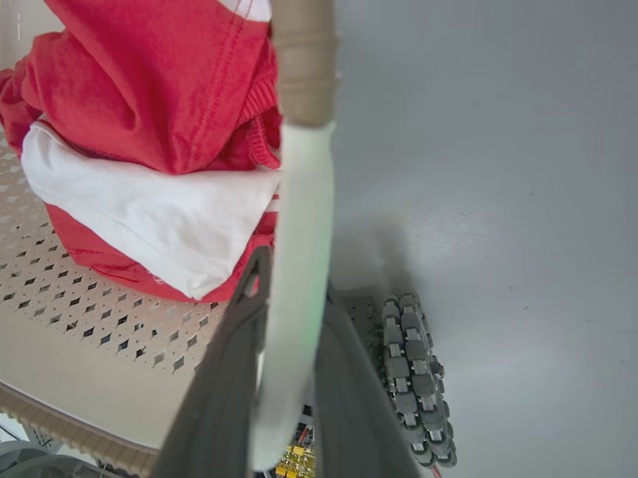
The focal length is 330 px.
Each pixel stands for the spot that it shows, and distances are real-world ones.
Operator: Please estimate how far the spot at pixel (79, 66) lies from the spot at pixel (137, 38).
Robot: Roughly 3.8 cm
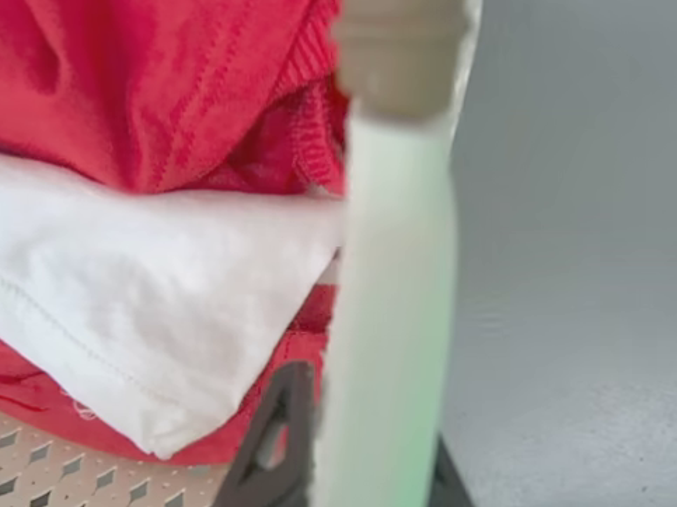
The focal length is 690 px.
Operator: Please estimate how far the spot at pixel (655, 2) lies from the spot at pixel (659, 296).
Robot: Roughly 11.2 cm
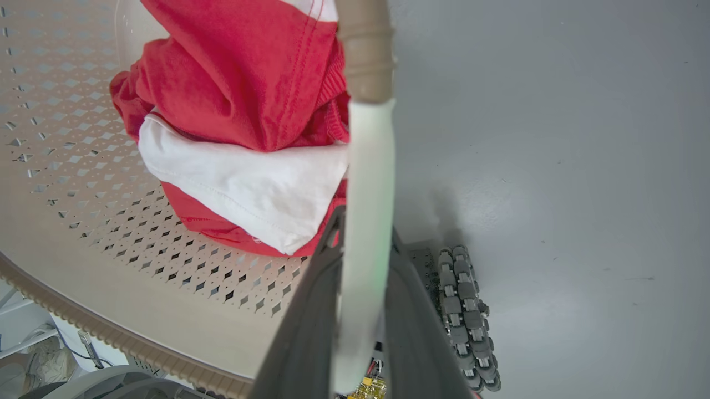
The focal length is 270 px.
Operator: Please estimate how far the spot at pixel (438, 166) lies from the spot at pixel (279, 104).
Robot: Roughly 29.9 cm
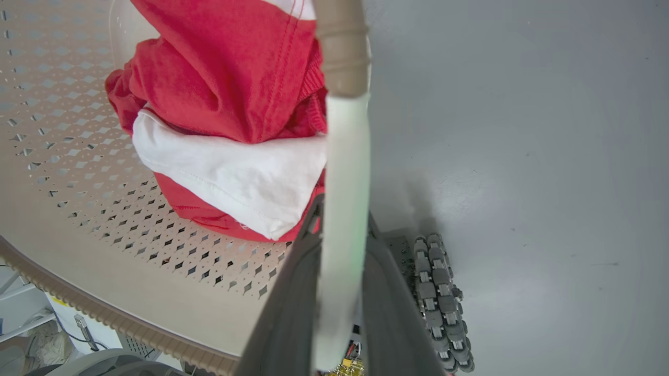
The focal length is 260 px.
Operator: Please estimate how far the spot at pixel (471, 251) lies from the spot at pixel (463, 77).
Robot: Roughly 29.2 cm
